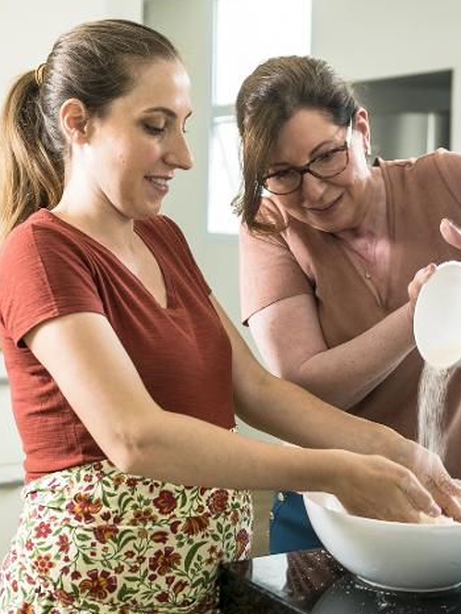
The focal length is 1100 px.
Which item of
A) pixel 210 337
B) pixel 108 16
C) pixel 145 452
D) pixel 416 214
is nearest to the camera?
pixel 145 452

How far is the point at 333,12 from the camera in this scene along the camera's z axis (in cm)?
507

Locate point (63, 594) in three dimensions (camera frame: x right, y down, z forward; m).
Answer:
(-0.21, 0.37, 1.40)

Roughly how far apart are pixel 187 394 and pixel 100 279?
0.64ft

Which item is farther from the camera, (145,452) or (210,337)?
(210,337)

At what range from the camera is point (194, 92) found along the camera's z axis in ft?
19.9

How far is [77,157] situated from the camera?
5.01 ft

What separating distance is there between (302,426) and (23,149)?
592 millimetres

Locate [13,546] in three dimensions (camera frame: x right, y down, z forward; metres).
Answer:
(-0.29, 0.32, 1.47)

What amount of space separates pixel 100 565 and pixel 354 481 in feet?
1.12

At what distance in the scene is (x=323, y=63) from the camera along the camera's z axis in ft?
5.84

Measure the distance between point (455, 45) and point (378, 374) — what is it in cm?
291

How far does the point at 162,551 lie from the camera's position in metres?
1.42

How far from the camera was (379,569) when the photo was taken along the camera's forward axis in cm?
134

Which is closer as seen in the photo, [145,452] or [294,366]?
[145,452]

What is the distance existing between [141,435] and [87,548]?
21 centimetres

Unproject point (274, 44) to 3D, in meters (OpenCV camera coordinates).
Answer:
(0.23, -1.38, 5.74)

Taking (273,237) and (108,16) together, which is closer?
(273,237)

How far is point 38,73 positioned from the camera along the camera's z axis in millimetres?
1648

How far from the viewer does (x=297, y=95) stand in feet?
5.67

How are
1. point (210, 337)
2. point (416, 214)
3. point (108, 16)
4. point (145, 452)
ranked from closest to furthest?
1. point (145, 452)
2. point (210, 337)
3. point (416, 214)
4. point (108, 16)

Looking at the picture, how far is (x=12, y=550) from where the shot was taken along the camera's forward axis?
1.47m

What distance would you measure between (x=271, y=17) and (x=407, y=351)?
427cm
